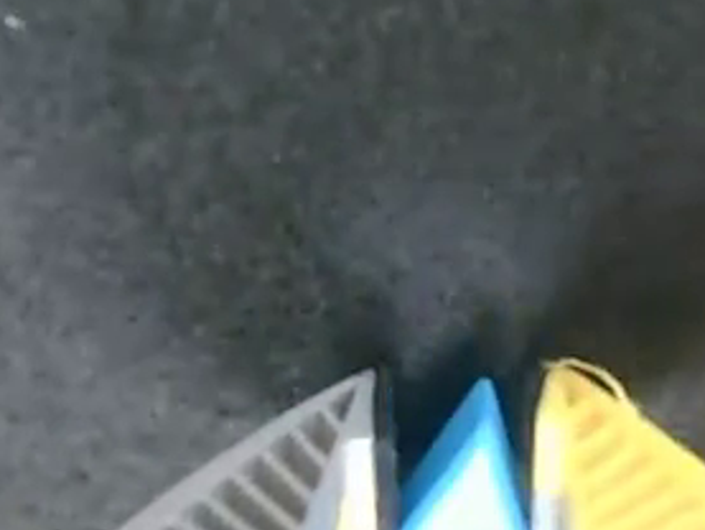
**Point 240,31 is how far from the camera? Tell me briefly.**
Estimated at 92 mm.

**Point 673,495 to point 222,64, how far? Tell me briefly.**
Approximately 53 mm.

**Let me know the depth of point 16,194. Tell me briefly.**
99 mm.

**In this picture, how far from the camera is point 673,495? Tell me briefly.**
The depth is 99 mm.

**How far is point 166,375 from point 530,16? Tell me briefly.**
Roughly 46 mm in a straight line.

